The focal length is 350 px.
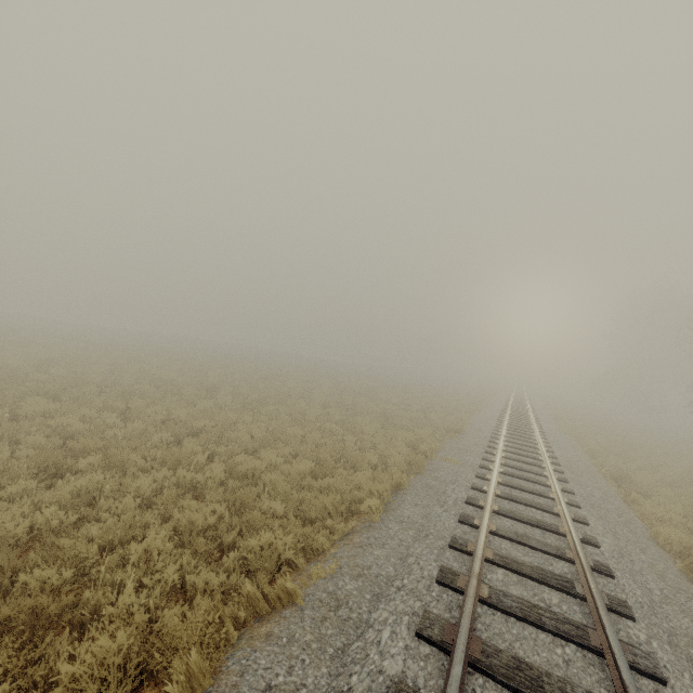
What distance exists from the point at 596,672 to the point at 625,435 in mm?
28431

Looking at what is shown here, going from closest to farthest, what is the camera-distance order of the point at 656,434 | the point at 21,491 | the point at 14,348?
the point at 21,491
the point at 14,348
the point at 656,434

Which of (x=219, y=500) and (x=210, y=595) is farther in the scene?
(x=219, y=500)

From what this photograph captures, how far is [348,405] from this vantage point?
19906 millimetres

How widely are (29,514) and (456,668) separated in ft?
20.5

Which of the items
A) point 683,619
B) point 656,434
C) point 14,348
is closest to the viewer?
point 683,619

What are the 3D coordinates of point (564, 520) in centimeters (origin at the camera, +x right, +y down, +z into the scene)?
(473, 377, 751)

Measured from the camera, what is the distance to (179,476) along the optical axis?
24.6 ft

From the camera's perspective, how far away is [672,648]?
439 centimetres

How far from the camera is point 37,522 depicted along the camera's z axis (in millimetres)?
5465

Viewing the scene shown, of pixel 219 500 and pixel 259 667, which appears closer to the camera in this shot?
pixel 259 667

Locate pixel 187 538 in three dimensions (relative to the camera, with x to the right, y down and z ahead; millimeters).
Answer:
(-2421, 2934, 5289)

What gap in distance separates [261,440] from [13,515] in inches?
236

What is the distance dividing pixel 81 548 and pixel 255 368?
2410 centimetres

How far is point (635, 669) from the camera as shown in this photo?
3857mm

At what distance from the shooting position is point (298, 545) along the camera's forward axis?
5.65 m

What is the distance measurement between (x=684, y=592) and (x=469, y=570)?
4026 mm

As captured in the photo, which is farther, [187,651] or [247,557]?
[247,557]

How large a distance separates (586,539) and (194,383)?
54.8ft

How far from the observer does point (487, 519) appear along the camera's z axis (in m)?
6.59

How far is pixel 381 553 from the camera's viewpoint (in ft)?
18.2
